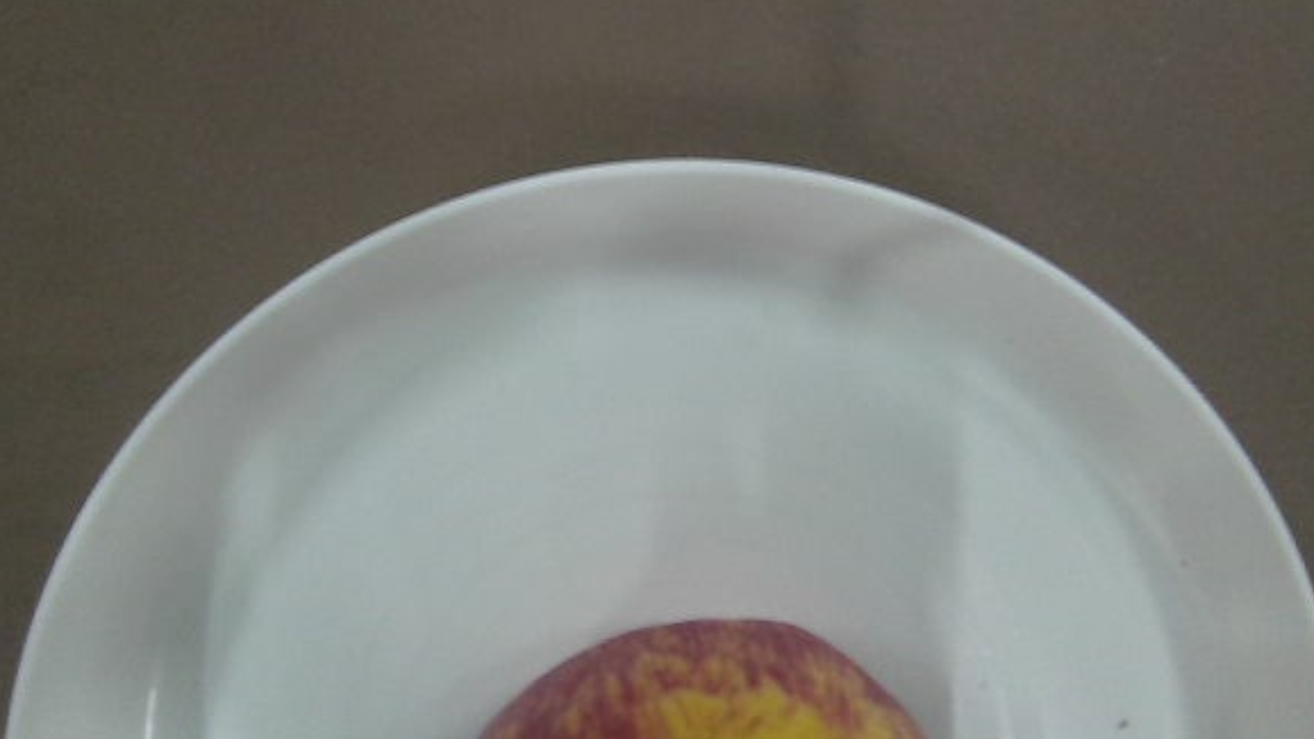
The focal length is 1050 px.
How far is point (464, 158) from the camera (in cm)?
15.7
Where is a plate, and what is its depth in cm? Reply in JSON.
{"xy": [674, 405], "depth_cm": 15.5}
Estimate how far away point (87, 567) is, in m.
0.139
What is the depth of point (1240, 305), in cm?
16.1
